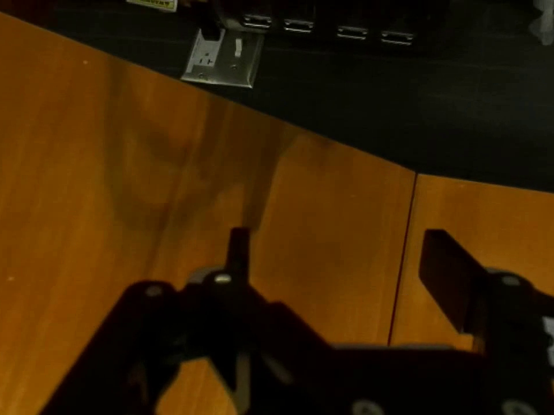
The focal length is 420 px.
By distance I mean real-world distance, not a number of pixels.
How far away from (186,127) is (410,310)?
13.0cm

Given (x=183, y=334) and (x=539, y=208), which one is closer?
(x=183, y=334)

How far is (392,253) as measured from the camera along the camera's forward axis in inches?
7.94

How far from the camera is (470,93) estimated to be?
0.58 metres

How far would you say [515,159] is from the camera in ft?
1.80

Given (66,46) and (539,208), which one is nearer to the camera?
(66,46)

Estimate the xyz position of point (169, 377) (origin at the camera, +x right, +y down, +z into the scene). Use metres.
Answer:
(-0.029, 0.047, 0.115)

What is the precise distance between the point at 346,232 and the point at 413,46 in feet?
1.57

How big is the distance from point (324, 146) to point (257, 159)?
0.111 ft

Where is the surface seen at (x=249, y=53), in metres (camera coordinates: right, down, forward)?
(-0.043, -0.237, 0.647)

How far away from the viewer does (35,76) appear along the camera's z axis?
162 mm

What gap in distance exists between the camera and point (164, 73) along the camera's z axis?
67.7 centimetres

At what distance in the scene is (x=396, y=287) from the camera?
0.20 metres

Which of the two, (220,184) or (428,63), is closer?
(220,184)

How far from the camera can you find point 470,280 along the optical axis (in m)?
0.13

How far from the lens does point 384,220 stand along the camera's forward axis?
202 millimetres

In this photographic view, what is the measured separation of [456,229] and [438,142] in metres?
0.40
